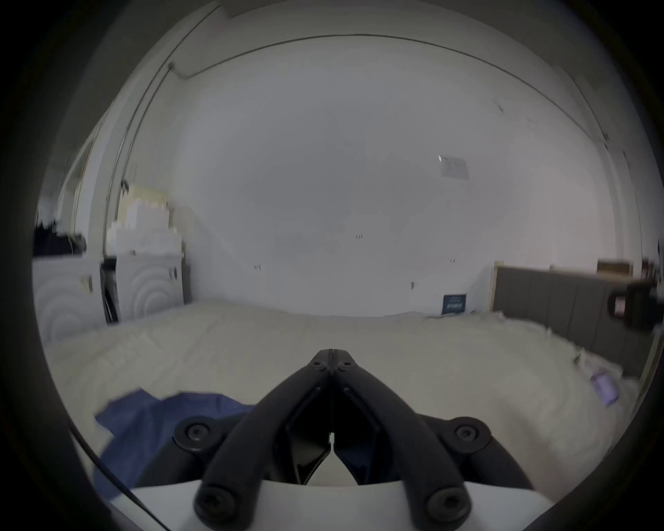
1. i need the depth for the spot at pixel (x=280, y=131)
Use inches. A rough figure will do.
roughly 45 in
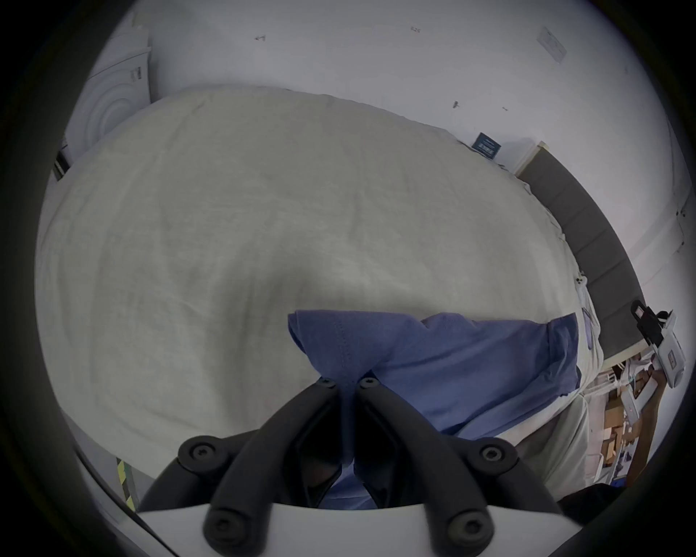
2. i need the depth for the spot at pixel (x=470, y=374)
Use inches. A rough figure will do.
roughly 7 in
